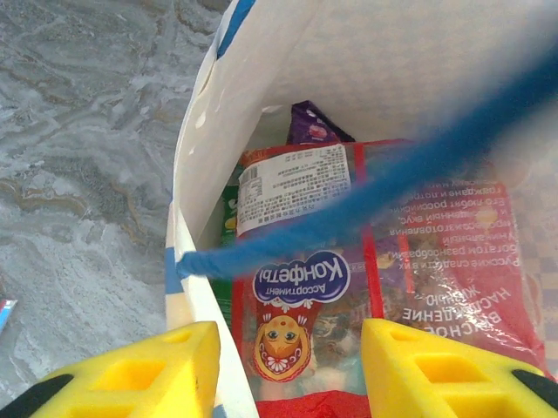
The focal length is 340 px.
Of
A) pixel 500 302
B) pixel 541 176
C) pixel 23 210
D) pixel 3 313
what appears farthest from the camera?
pixel 23 210

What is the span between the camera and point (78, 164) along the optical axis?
32.4 centimetres

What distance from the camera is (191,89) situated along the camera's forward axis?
1.257 feet

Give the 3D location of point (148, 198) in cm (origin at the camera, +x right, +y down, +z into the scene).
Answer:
(-13.4, -1.1, 33.9)

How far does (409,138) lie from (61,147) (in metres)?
0.34

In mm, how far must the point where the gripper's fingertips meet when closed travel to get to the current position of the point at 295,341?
125

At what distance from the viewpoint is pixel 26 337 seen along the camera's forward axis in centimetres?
27.9

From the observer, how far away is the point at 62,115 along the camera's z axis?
0.33m

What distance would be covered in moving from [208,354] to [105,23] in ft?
1.34

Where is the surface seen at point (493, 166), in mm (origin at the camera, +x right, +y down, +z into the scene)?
(145, -30, 234)

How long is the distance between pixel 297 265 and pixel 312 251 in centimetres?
1.4

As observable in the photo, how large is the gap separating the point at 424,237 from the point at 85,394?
7.83 inches

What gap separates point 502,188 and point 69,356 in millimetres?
356

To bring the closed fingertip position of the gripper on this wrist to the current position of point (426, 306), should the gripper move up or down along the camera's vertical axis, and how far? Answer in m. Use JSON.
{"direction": "down", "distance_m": 0.022}

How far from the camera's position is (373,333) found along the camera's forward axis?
80 mm

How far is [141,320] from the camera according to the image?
31.1 centimetres

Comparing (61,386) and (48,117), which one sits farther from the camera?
(48,117)

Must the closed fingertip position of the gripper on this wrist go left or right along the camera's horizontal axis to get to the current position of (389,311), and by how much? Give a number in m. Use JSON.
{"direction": "right", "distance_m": 0.062}

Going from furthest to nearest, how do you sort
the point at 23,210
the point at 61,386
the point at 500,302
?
the point at 23,210, the point at 500,302, the point at 61,386

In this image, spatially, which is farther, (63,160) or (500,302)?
(63,160)

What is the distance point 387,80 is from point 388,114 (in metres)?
0.05

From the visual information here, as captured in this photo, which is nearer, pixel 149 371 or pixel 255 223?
pixel 149 371

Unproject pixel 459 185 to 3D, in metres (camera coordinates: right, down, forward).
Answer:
(0.115, -0.016, 0.223)

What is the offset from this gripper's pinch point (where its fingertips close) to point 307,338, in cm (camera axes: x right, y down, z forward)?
(1.3, 4.3, 11.5)

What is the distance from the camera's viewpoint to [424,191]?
227 millimetres

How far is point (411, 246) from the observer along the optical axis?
0.703 ft

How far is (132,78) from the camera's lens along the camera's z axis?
14.24 inches
